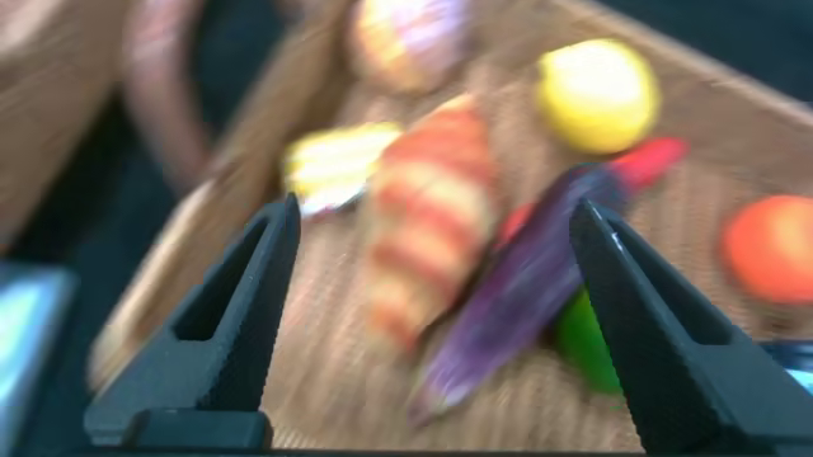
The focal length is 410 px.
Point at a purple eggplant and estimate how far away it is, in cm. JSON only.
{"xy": [521, 298], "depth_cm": 20.8}
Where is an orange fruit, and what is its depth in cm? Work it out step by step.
Pixel: (771, 248)
Opposite edges: (765, 198), (765, 298)
Size in the image = 298 - 198 = 100 px
Actual size ≈ 6.8 cm
Distance = focal length · actual size / size in the image = 410 · 6.8 / 100 = 27.9 cm
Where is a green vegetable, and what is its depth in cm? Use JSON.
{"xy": [586, 343], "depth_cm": 21.8}
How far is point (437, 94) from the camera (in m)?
0.297
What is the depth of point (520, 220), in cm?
25.0
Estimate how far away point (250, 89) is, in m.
0.274
